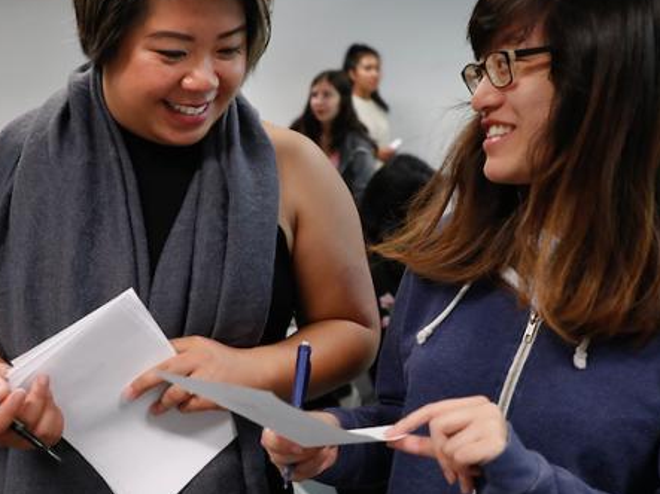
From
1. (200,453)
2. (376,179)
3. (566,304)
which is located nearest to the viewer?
(566,304)

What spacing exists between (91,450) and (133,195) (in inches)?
12.7

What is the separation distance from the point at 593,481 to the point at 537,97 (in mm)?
395

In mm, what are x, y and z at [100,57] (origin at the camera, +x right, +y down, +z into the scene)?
(-295, -244, 1045)

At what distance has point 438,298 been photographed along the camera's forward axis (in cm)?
100

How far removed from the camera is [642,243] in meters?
0.86

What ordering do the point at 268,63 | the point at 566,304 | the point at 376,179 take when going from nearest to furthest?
the point at 566,304, the point at 376,179, the point at 268,63

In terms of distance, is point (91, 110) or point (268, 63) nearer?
point (91, 110)

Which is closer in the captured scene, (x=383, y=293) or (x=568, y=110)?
(x=568, y=110)

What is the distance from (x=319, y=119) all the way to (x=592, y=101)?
12.0 ft

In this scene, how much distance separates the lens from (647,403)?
0.82 meters

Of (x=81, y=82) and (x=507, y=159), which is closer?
(x=507, y=159)

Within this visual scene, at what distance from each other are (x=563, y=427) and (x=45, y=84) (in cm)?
571

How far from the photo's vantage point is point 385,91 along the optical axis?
583 cm

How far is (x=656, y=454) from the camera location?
0.85 metres

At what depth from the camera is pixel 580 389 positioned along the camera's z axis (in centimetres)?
85

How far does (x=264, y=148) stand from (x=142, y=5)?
0.83ft

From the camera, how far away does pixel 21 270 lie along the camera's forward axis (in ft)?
3.32

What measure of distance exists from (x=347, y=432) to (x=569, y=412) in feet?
0.80

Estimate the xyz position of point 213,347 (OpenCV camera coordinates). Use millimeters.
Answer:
(-142, 122, 996)

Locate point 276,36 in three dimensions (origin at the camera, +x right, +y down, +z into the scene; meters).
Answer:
(-0.39, -1.50, 5.87)

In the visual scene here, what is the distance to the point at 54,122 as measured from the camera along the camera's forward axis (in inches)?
42.2

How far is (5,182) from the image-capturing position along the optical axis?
1.05m
